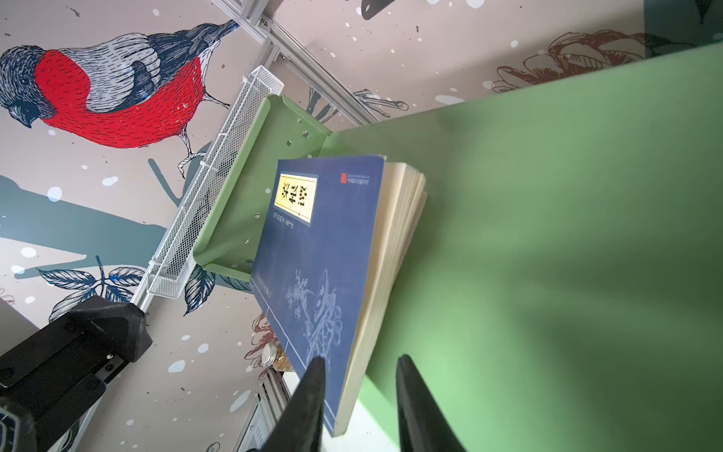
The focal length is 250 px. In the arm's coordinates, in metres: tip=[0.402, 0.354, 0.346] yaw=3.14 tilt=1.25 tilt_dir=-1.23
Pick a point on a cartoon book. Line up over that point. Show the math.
Cartoon book: pixel (345, 209)
Spot straight below the gripper: (436, 380)
Offset right in the image ≈ -0.017 m
Offset up in the image ≈ 0.085 m
Image right, in the arm's axes = (cos(yaw), sin(yaw)) = (cos(3.14), sin(3.14)) = (-1.000, 0.002)
Image up, in the arm's axes = (-sin(yaw), cos(yaw)) = (-0.002, -1.000)
Move = offset right × image right + offset up × image up = -0.017 × (-1.000, 0.002) + 0.085 × (-0.002, -1.000) = (0.017, -0.085) m
Target = tip + move = (0.402, 0.354) + (0.017, -0.085) = (0.419, 0.269) m
Length of the move = √(0.017² + (-0.085)²) = 0.087 m
Lined up before the move (within 0.02 m)? 0.087 ≥ 0.02, so no
